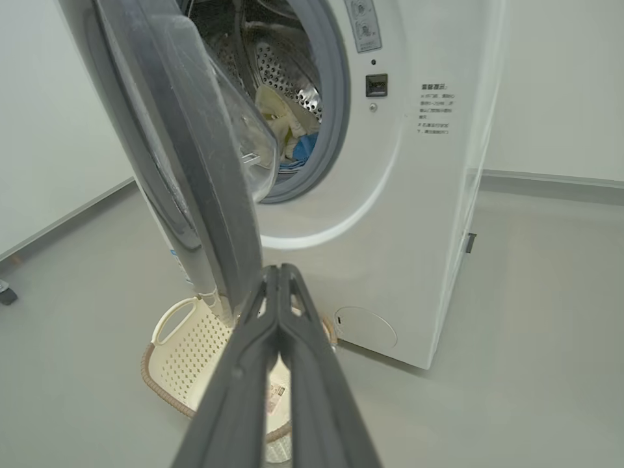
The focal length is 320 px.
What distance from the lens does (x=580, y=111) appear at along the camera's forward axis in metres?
0.797

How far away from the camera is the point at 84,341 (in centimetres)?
70.1

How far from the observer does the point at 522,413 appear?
0.519 metres

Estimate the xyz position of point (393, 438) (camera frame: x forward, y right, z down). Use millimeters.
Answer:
(499, 123, 311)

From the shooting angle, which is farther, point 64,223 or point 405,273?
point 64,223

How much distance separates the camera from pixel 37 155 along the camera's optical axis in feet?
3.342

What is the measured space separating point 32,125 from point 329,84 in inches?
46.30

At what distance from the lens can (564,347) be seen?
0.604 m

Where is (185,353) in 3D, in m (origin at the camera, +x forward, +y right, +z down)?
(0.573, -0.232, 0.220)

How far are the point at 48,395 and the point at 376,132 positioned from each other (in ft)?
2.569

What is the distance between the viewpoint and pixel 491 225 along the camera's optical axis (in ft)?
2.951

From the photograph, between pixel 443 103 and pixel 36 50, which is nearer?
pixel 443 103

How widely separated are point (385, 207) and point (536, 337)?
1.479 feet

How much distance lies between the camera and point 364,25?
0.312m

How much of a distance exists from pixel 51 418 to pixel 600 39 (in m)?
1.354

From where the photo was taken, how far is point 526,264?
0.772 meters

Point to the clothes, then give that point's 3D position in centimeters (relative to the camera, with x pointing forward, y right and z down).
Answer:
[288, 127], at (58.0, -4.3, -19.2)

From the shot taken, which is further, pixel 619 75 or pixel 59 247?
pixel 59 247
